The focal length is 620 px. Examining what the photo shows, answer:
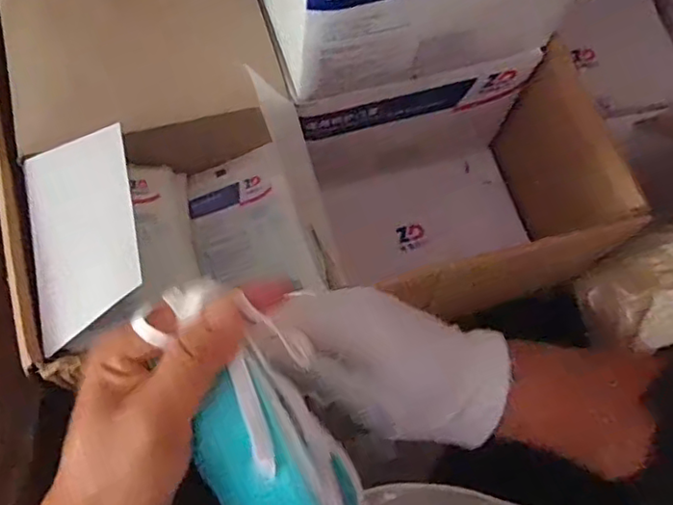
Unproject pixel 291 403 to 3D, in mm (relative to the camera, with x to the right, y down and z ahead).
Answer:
(-19, 58, 243)

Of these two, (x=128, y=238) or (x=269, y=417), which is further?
(x=128, y=238)

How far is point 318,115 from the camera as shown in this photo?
610 millimetres

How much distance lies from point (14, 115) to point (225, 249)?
0.247 m

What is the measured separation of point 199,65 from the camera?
64.7cm

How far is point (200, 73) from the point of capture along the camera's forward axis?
648 millimetres

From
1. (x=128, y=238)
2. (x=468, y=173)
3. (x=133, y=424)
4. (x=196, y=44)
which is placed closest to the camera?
(x=133, y=424)

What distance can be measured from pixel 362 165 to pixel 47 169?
1.313ft

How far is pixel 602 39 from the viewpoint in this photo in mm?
1057

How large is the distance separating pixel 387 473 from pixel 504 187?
43.5 cm

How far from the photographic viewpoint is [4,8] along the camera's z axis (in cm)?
57.3

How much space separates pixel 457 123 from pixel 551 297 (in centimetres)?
24.2

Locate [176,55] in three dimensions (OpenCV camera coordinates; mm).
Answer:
(-171, -209, 634)

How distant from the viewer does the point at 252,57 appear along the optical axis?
0.669 meters

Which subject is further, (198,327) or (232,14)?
(232,14)

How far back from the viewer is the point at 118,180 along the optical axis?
506 millimetres

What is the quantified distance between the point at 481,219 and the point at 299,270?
0.278m

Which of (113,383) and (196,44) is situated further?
(196,44)

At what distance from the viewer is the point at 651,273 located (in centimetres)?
66.8

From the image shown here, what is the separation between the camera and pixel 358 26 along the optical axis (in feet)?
1.766

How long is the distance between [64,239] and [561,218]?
1.742 feet

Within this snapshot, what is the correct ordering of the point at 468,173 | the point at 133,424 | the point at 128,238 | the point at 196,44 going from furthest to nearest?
the point at 468,173
the point at 196,44
the point at 128,238
the point at 133,424

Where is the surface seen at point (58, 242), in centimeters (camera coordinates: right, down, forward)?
(-24.2, -0.9, 51.0)
